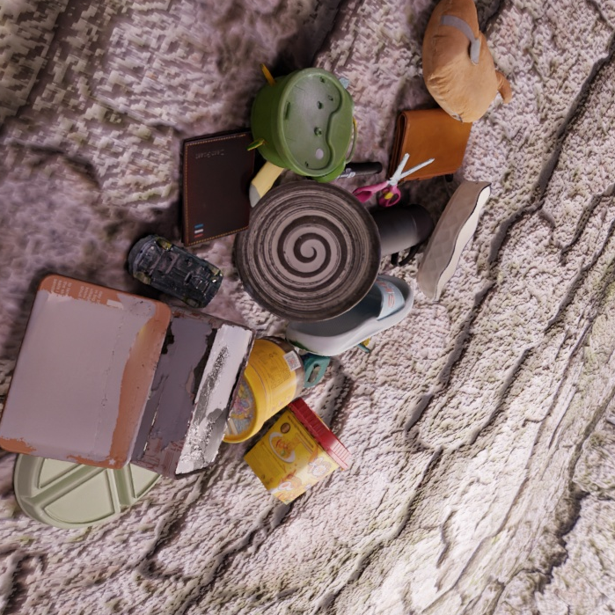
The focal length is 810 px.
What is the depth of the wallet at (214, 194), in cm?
89.4
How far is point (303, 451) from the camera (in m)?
1.148
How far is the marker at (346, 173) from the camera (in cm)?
104.7
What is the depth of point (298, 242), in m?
0.975
